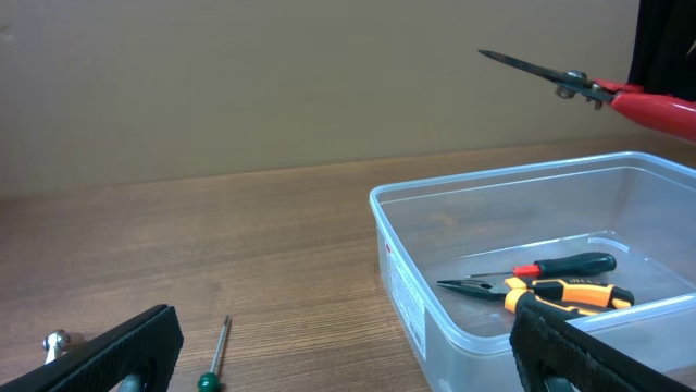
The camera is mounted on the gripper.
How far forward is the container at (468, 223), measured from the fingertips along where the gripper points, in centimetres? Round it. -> Roughly 25 cm
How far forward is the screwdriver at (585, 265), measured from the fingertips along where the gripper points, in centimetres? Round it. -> Roughly 21 cm
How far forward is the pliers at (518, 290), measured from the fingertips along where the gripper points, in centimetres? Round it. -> Roughly 17 cm
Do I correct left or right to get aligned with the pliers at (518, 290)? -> Right
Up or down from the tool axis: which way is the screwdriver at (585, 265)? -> Down
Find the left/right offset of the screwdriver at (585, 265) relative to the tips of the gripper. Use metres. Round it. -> Right by 0.23 m
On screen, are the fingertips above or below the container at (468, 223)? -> Below
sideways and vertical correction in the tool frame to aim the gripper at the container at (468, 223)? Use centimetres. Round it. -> Right by 12 cm, then down by 12 cm
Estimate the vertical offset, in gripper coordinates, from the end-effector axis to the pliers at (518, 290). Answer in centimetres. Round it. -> Down by 14 cm
